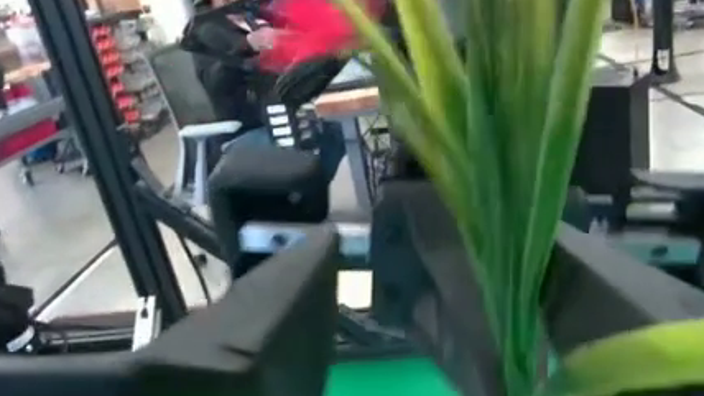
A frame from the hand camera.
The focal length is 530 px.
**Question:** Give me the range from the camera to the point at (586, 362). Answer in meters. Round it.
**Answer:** ~0.08 meters.

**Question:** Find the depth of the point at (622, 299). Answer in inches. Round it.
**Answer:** ~3 inches.

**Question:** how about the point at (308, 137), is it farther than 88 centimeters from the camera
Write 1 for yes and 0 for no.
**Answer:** 1

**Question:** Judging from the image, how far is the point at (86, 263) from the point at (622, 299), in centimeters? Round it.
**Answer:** ~338 centimeters.

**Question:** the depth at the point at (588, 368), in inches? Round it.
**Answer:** ~3 inches.

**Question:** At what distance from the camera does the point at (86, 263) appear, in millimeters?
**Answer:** ~3074 millimeters.

